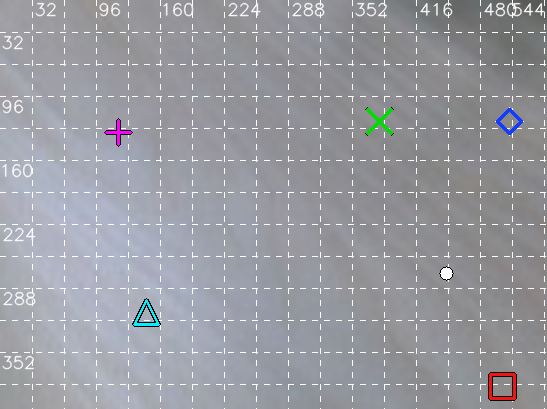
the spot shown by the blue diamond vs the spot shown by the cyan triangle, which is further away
The spot shown by the blue diamond.
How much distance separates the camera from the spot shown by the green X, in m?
Roughly 0.211 meters.
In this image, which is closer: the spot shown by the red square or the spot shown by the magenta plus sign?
The spot shown by the red square.
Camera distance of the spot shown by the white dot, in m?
Roughly 0.189 meters.
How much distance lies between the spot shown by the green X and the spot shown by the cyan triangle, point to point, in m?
Roughly 0.081 meters.
